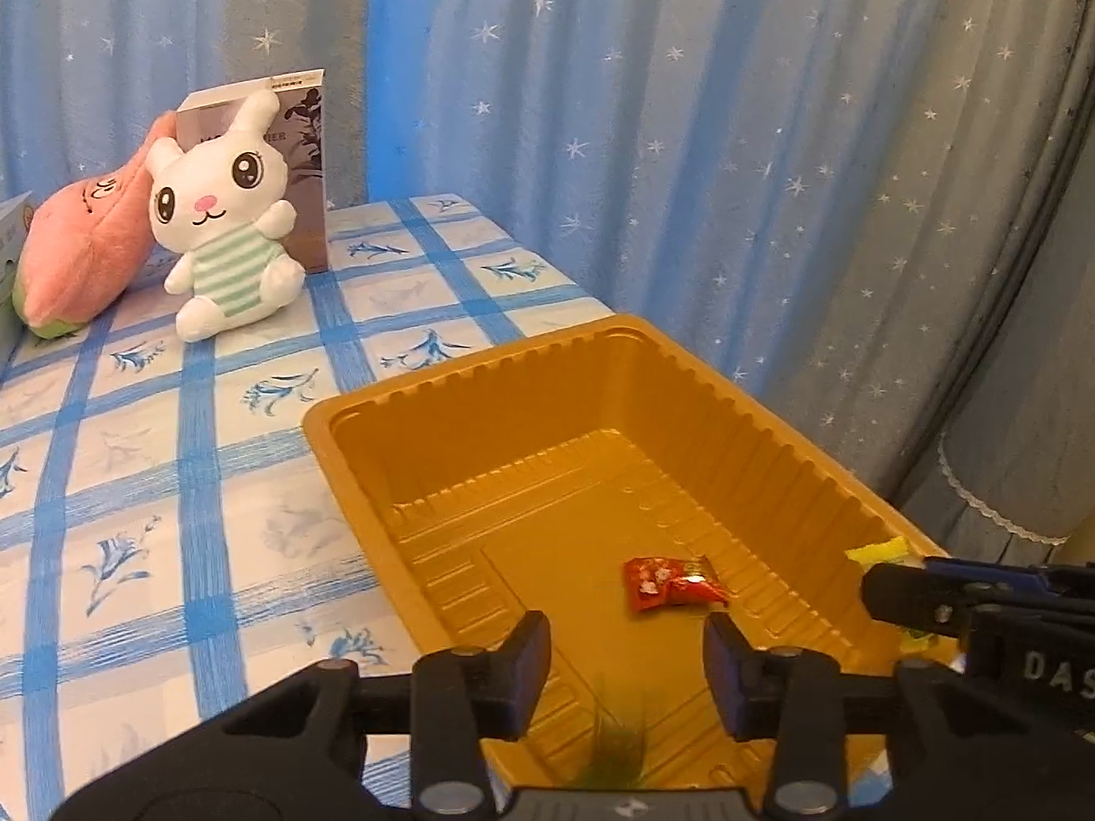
If the worktop located at (x=160, y=469) were slid straight toward the red snack packet located at (x=671, y=583), would it move left or right across the image?
[a] right [b] left
a
If you stood in front of the camera looking at it, would the worktop located at (x=160, y=469) be on your right?
[a] yes [b] no
a
